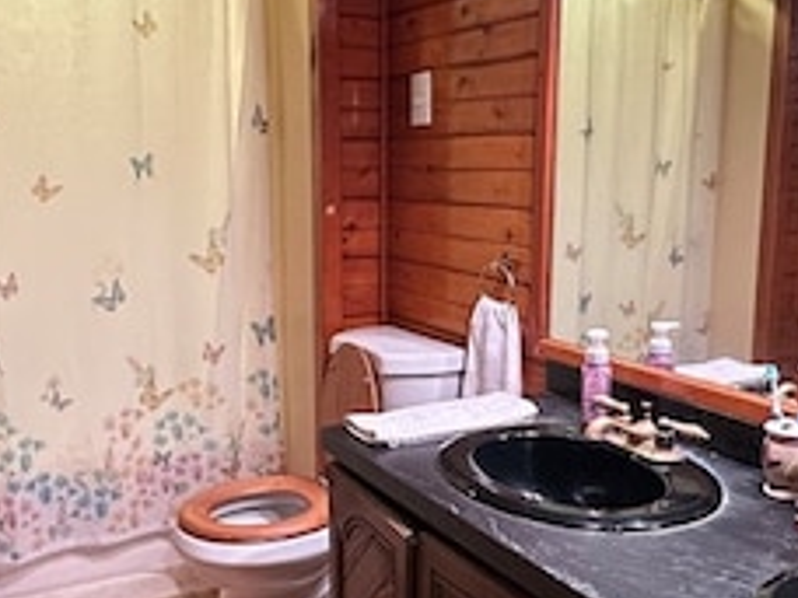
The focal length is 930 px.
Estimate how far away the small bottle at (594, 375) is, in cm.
185.0
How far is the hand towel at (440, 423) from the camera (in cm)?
177.2
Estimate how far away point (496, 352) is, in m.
2.14
